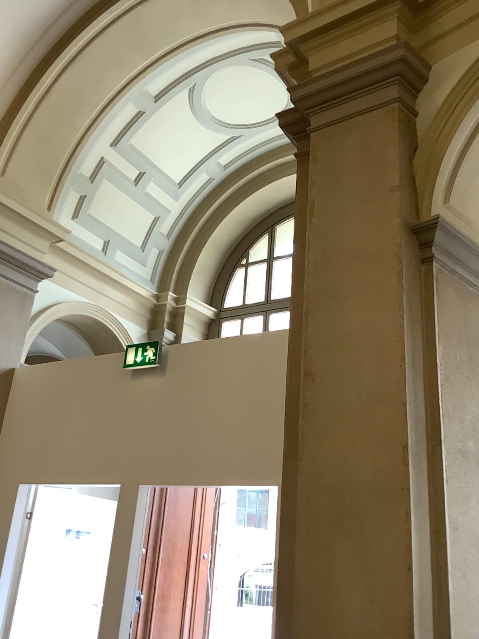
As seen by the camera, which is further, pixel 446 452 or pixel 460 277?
pixel 460 277

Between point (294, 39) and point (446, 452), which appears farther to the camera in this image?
point (294, 39)

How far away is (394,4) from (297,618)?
3401 mm

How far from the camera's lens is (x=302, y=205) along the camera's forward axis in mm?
3517

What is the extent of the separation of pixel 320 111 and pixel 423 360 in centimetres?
167

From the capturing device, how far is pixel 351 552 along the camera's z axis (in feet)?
8.75

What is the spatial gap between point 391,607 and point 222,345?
255 centimetres

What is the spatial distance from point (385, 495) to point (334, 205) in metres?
1.58

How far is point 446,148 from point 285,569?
2335mm

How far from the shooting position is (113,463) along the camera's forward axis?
4.87 m

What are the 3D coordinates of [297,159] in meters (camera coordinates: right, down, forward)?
(0.35, -0.96, 3.66)

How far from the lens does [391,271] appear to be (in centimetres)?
306

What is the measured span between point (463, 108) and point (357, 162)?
617 millimetres

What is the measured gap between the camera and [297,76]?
3.84 m

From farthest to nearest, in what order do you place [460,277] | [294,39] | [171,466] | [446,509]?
1. [171,466]
2. [294,39]
3. [460,277]
4. [446,509]

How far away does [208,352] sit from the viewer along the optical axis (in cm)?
481

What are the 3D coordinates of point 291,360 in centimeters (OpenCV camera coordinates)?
(27, 21, 321)

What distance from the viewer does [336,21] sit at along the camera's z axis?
377cm

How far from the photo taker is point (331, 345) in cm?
310

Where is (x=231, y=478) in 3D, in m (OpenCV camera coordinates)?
(-0.06, 1.10, 4.27)

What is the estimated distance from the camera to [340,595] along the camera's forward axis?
8.62 feet

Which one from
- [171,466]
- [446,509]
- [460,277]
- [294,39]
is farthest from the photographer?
[171,466]

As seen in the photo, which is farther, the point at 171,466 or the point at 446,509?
the point at 171,466
